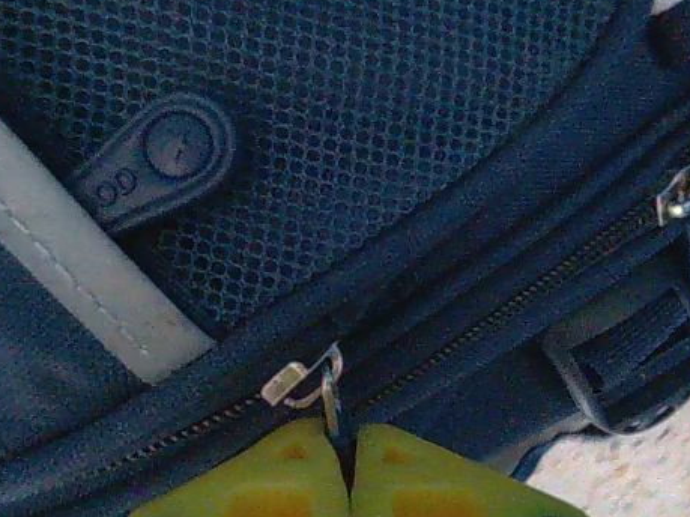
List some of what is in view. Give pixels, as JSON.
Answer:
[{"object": "mesh pocket", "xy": [360, 33]}]

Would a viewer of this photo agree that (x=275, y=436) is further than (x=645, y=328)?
No

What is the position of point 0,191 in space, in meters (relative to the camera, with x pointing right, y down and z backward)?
(-0.052, -0.010, -0.088)

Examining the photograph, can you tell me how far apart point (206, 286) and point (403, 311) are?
0.036 meters

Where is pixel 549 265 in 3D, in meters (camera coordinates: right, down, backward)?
(0.041, 0.001, -0.117)

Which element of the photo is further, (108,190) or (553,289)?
(553,289)

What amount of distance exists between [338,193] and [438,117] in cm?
2.2

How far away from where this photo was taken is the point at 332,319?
0.342 ft

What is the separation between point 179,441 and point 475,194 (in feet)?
0.218

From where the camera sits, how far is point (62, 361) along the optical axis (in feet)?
0.311

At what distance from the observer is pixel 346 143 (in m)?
0.102

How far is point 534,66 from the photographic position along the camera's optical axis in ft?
0.349

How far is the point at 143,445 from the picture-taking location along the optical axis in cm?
9.7

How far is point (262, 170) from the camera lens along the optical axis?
0.328ft

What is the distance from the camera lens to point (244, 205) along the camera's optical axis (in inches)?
3.93

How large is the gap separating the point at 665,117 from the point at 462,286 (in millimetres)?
55

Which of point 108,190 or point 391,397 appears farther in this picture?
point 391,397

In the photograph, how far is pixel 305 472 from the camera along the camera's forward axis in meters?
0.074
